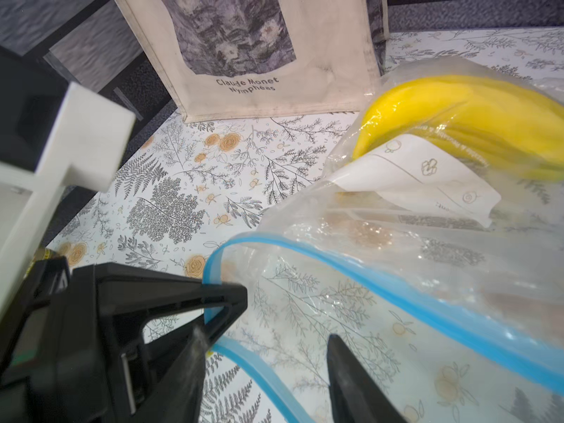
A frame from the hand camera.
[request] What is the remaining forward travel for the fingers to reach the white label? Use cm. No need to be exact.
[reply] 10 cm.
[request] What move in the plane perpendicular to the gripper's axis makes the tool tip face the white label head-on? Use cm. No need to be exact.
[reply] 11 cm to the right / 3 cm up.
